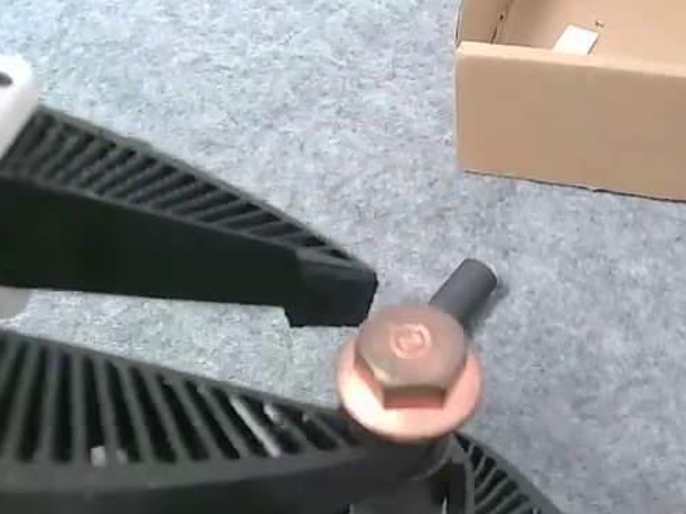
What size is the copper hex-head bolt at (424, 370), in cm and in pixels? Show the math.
True size ≈ 1.9 cm
Edge pixels: (338, 384), (478, 362)
Apparent size = √((478 - 338)² + (384 - 362)²) = 142 px
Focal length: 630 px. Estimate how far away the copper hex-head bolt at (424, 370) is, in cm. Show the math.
Distance from the camera = focal length · true size / apparent size = 630 · 1.9 / 142 = 8.4 cm
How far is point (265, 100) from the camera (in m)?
0.348
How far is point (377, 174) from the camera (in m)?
0.315
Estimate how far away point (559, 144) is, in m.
0.285
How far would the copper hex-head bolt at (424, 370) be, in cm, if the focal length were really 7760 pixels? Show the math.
Distance from the camera = focal length · true size / apparent size = 7760 · 1.9 / 142 = 103.8 cm
